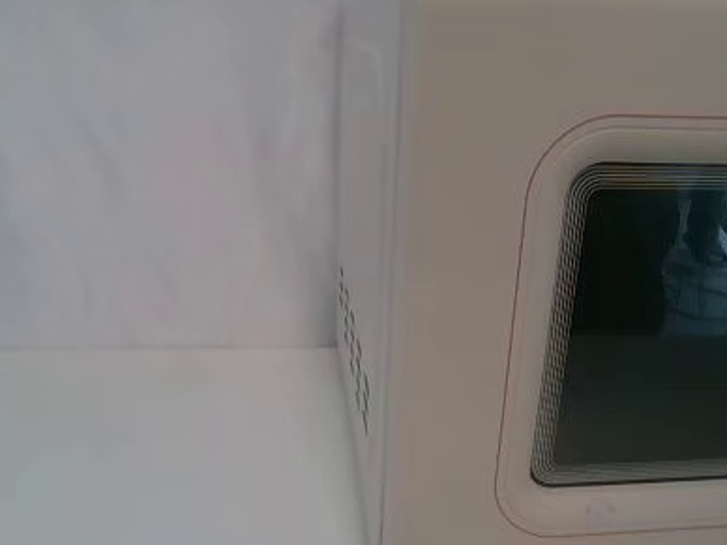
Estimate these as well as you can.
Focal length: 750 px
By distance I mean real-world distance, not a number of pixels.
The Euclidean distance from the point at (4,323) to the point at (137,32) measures 24 centimetres.
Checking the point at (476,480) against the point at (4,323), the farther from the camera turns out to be the point at (4,323).
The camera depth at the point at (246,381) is 52 centimetres.
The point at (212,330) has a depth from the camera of 57 centimetres.
